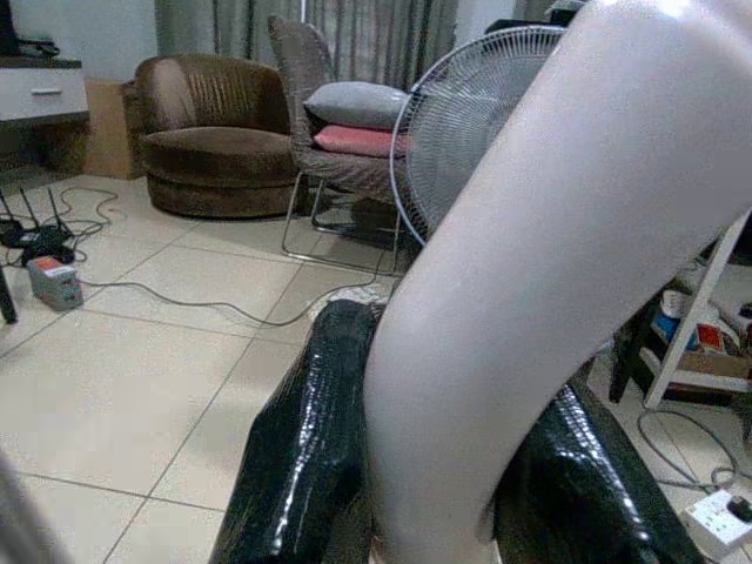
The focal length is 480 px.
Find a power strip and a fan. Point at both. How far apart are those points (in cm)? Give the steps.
Power strip: pixel (717, 529), depth: about 80.0 cm
Fan: pixel (461, 105), depth: about 78.6 cm
Difference in the image plane: about 83.3 cm
Depth difference = 80.0 - 78.6 = 1.4 cm
Total distance = sqrt(difference in the image plane^2 + depth difference^2) = sqrt(83.3^2 + 1.4^2) = 83.3 cm
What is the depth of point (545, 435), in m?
0.061
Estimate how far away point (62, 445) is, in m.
0.866
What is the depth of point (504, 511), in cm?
6.6
